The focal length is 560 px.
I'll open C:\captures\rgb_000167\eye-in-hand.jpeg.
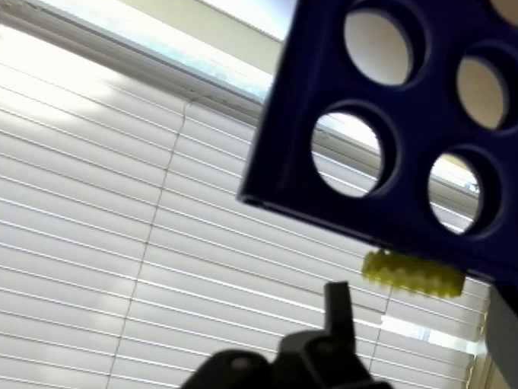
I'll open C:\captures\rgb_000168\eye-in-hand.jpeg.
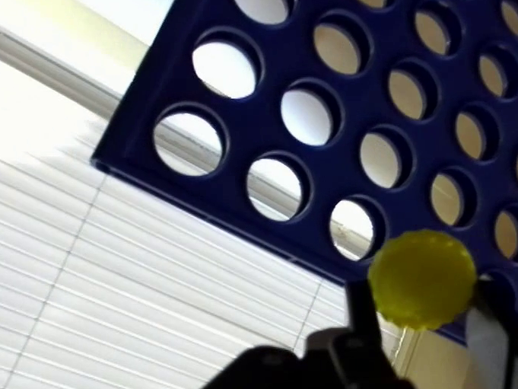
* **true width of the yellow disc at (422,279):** 3.0 cm
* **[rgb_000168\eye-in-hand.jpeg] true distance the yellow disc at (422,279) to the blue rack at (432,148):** 9.5 cm
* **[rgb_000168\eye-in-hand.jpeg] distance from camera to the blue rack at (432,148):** 23.7 cm
